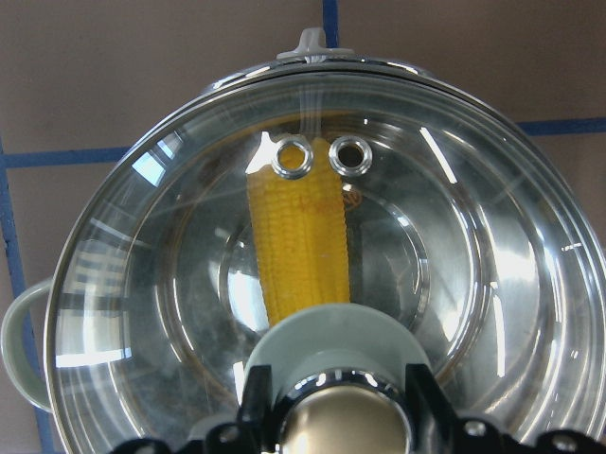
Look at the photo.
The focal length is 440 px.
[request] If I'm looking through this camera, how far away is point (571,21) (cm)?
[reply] 28.9 centimetres
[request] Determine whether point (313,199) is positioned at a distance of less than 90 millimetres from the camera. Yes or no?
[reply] no
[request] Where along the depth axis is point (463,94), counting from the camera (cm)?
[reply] 17.4 centimetres
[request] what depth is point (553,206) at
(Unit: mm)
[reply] 181 millimetres
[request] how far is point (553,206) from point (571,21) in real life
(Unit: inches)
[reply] 7.2 inches
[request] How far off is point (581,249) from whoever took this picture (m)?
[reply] 0.181 metres
